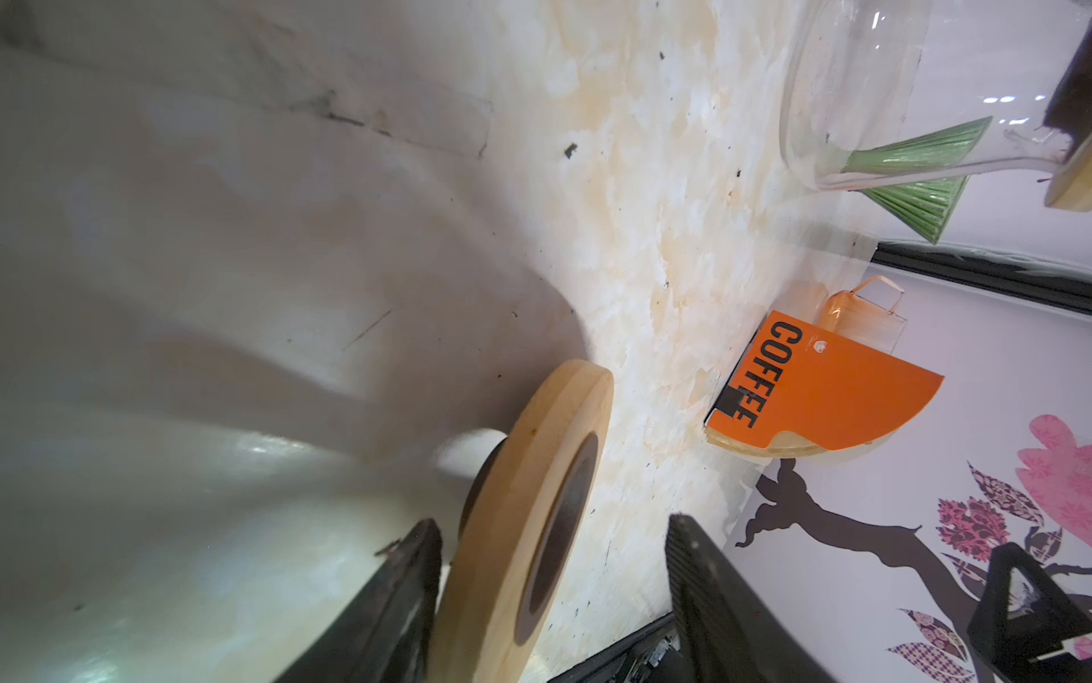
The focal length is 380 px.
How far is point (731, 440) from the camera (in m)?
0.299
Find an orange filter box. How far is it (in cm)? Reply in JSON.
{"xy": [813, 385], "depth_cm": 28.8}
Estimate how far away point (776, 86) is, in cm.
19.0
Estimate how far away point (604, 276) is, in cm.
14.4
